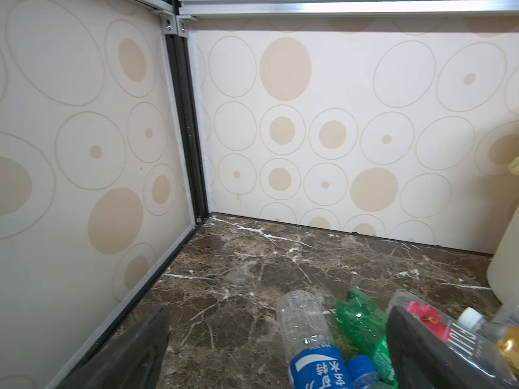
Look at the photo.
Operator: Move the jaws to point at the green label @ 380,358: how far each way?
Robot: Right by 12.2 cm, then down by 18.5 cm
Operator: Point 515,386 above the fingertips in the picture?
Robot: No
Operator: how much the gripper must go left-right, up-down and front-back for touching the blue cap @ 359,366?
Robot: Right by 9.4 cm, then down by 18.4 cm, then forward by 7.5 cm
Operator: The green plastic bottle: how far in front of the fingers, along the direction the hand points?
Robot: Approximately 12.3 cm
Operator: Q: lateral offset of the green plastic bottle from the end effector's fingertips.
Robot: Right by 11.2 cm
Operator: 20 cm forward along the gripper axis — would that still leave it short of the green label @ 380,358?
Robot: No
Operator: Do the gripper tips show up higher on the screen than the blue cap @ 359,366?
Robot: Yes
